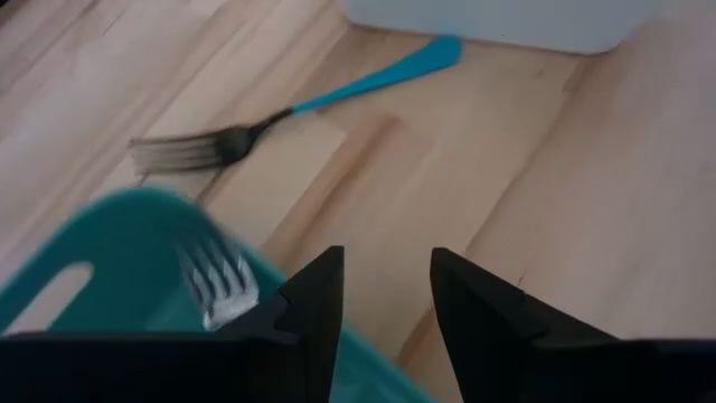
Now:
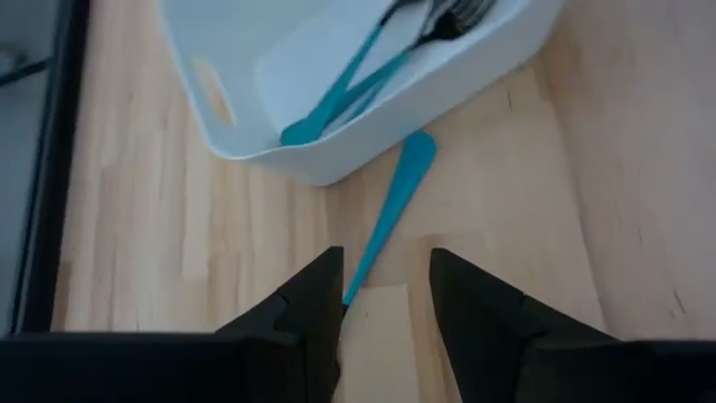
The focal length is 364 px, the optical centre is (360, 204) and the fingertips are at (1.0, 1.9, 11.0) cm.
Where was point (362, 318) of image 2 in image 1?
[295, 132]
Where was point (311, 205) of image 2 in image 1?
[333, 26]
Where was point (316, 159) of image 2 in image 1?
out of view
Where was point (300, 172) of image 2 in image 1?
out of view
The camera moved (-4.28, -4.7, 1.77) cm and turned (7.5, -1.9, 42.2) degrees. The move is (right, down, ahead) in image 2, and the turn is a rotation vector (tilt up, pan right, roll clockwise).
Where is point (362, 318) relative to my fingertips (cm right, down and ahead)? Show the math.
In image 1: (295, 132)
Lens distortion: small
Without the rotation = (295, 132) rotated by (-7.5, 1.9, -42.2) degrees = (292, 234)
Parallax in y = 234 - 318 = -84 px
Pixels from centre = 234 - 204 = 30 px
Depth = (focal length * move down - pixels from centre * move ahead) / parallax = (364 * (-4.7) - 30 * 1.77) / (-84) = (-1710.8 - 53.1) / (-84) = -1763.9 / (-84) = 21.0 cm
Right of the camera = (x - centre x) * depth / focal length = (362 - 360) * 21.0 / 364 = 0.1 cm
Down from the camera = (y - centre y) * depth / focal length = (318 - 204) * 21.0 / 364 = 6.6 cm
From the fingertips = (right, down, depth) - fingertips = (0.1, 6.6, 21.0) - (1.0, 1.9, 11.0) = (-0.9, 4.7, 10.0) cm
Would the fingertips close on that exact spot? no
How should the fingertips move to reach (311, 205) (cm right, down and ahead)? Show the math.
In image 1: (333, 26)
Lens distortion: small
Without the rotation = (333, 26) rotated by (-7.5, 1.9, -42.2) degrees = (255, 134)
Parallax in y = 134 - 205 = -71 px
Pixels from centre = 134 - 204 = -70 px
Depth = (focal length * move down - pixels from centre * move ahead) / parallax = (364 * (-4.7) - (-70) * 1.77) / (-71) = (-1710.8 - (-123.9)) / (-71) = -1586.9 / (-71) = 22.4 cm
Right of the camera = (x - centre x) * depth / focal length = (311 - 360) * 22.4 / 364 = -3.0 cm
Down from the camera = (y - centre y) * depth / focal length = (205 - 204) * 22.4 / 364 = 0.1 cm
From the fingertips = (right, down, depth) - fingertips = (-3.0, 0.1, 22.4) - (1.0, 1.9, 11.0) = (-4.0, -1.8, 11.4) cm
Would the fingertips close on that exact spot? no
